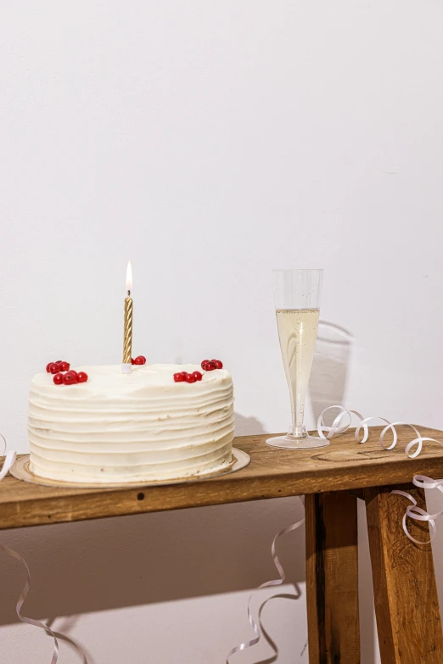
Seen from the camera, the cake board seen at (45, 482) lies at a depth of 92.0 cm.
Seen from the camera, the white cake seen at (130, 424) lies at a depth of 89.8 cm.
Seen from the camera, the champagne flute seen at (297, 344) lies at a depth of 108.0 cm.
